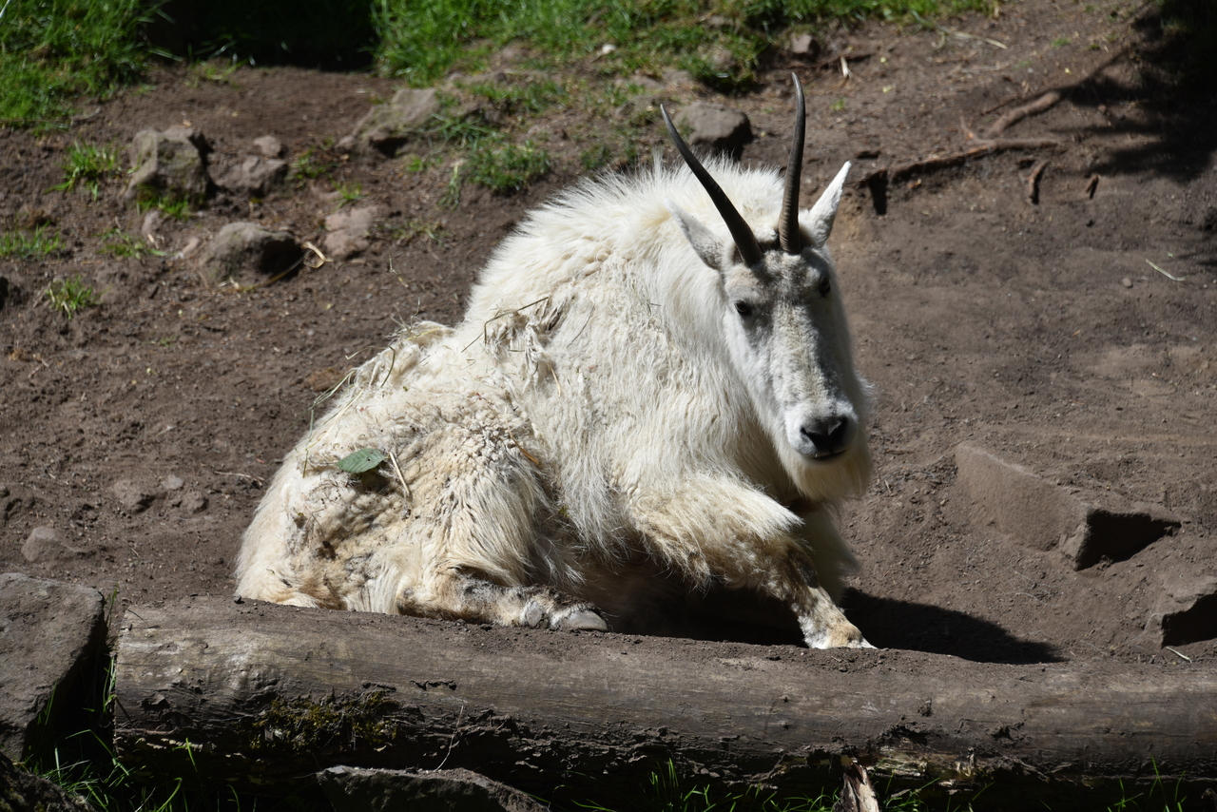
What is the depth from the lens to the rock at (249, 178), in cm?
910.0
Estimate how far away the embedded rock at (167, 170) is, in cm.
910.0
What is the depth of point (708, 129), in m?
9.213
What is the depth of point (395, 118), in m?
9.207
